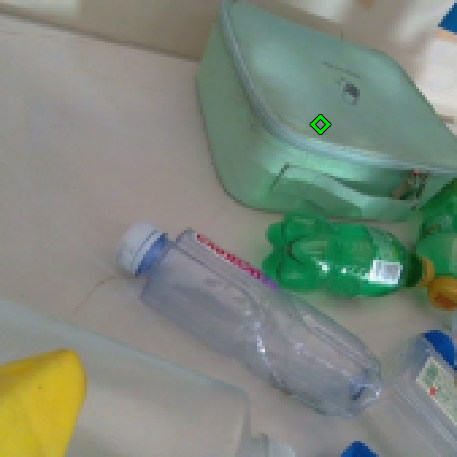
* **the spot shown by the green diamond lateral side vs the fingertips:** right
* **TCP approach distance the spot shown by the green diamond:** 24.2 cm
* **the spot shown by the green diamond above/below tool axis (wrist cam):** up 1.6 cm
